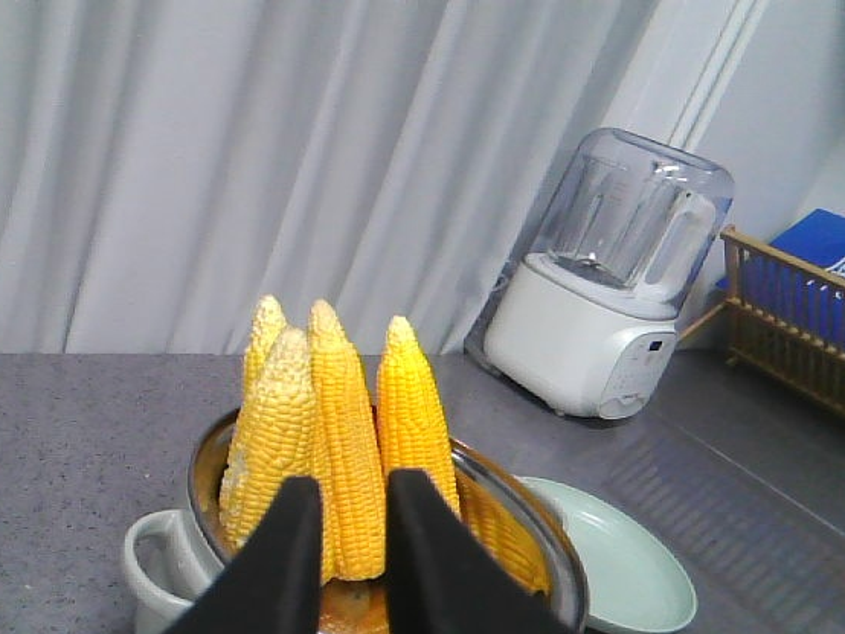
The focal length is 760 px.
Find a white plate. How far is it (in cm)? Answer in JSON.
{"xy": [641, 593], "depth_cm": 69.9}
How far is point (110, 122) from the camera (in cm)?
67.8
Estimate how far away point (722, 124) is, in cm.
112.6
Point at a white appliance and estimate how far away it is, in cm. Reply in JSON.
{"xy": [580, 328], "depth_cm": 97.1}
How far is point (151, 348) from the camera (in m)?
0.822
